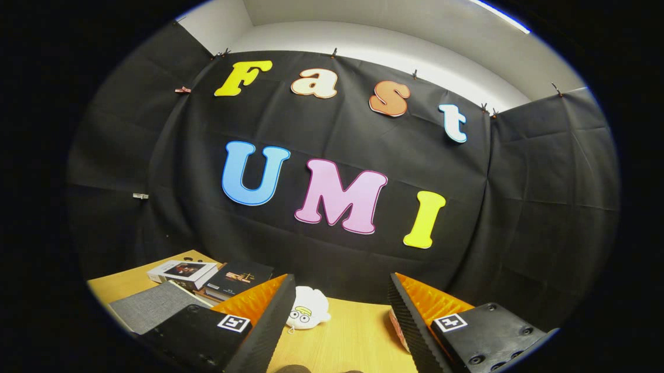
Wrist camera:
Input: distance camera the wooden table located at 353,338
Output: 403 mm
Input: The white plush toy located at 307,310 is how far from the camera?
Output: 440 mm
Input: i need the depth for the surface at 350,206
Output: 823 mm
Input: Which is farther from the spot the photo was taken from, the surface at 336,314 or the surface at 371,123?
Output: the surface at 371,123
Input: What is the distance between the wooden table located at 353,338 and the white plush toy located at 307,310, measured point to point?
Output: 184 mm
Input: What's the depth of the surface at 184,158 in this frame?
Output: 800 mm
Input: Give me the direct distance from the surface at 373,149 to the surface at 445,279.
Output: 901 mm
